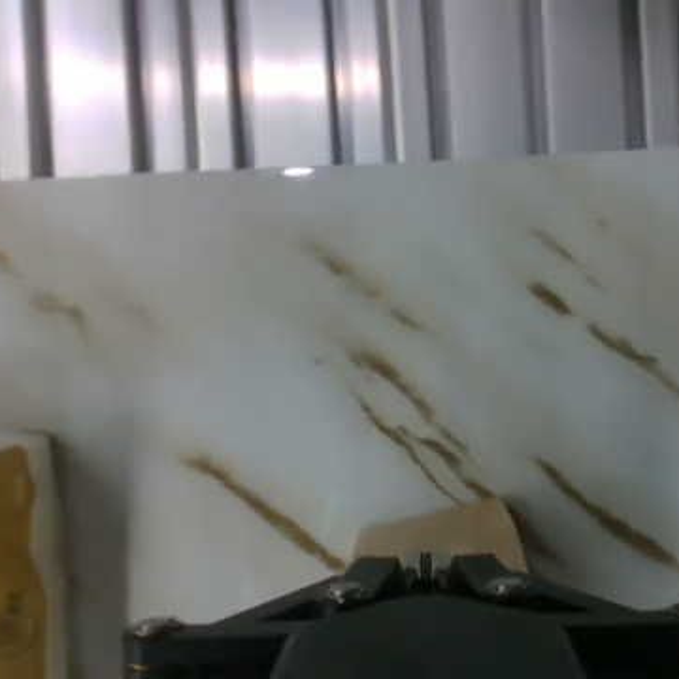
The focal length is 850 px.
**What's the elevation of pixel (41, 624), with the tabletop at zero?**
Its height is 2.2 cm.

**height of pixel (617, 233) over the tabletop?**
Its height is 0.0 cm.

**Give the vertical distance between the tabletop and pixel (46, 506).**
Its height is 1.5 cm.

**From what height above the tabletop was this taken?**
It's 34.0 cm up.

